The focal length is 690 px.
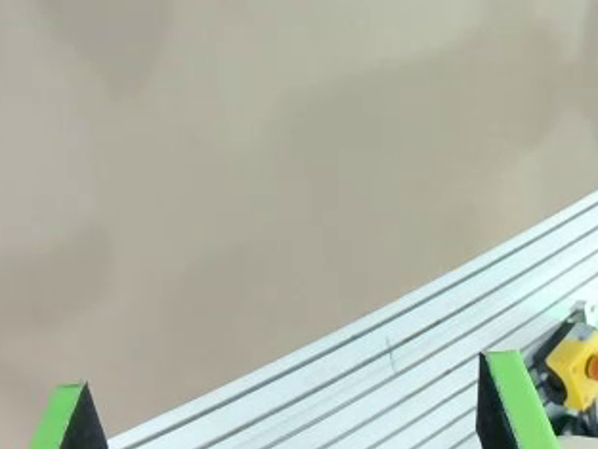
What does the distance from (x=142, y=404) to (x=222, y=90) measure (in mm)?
200

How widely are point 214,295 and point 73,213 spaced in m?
0.104

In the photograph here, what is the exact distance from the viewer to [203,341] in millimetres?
429

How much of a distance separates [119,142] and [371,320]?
1.179 ft

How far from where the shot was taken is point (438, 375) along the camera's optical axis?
2.379 feet

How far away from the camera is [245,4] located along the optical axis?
1.398 feet

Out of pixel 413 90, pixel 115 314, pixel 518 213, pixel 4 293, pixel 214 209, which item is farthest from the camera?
pixel 518 213

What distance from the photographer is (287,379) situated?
62.8cm

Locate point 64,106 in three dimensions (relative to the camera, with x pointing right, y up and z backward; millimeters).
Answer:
(-132, 66, -372)

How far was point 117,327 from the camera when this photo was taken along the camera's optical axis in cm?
39.8

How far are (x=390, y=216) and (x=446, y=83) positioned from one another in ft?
0.377

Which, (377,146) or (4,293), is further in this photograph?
(377,146)

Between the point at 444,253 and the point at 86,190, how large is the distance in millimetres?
278

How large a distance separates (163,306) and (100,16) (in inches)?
6.95

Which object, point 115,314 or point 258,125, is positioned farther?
point 258,125

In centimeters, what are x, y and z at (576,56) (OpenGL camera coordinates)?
(26.1, 15.5, -60.5)

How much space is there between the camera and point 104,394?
1.298 feet

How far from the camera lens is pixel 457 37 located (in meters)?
0.522

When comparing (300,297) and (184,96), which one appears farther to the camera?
(300,297)

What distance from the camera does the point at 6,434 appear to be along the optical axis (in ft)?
1.201

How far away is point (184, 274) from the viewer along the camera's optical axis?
41.8cm

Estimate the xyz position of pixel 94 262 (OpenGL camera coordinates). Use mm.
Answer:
(-118, -23, -389)

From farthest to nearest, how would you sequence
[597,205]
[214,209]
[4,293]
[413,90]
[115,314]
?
[597,205] → [413,90] → [214,209] → [115,314] → [4,293]
